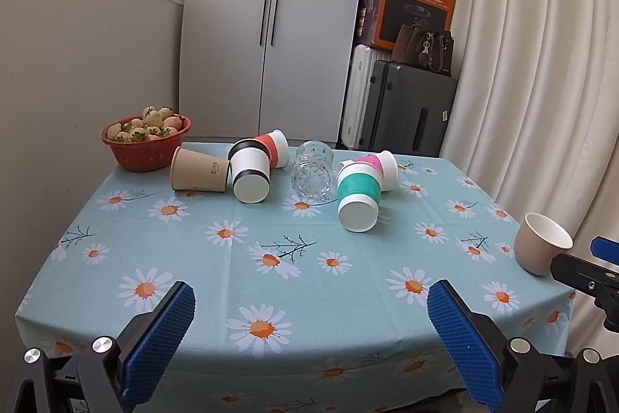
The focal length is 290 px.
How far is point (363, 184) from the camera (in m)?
0.407
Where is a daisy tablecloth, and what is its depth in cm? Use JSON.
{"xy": [226, 279], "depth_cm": 30.3}
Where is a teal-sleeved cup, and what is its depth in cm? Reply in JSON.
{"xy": [357, 198], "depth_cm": 38.5}
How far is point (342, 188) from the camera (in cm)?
42.2
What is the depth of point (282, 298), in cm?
29.2
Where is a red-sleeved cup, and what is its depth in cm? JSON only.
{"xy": [274, 144], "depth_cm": 51.0}
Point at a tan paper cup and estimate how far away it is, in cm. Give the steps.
Position in the image: (198, 176)
Opposite edges: (196, 191), (200, 152)
Size in pixels = √((200 − 196)² + (191 − 152)²) = 39 px
Physical size ≈ 6.0 cm
Distance from the camera = focal length × physical size / size in pixels = 290 × 6.0 / 39 = 44.6 cm
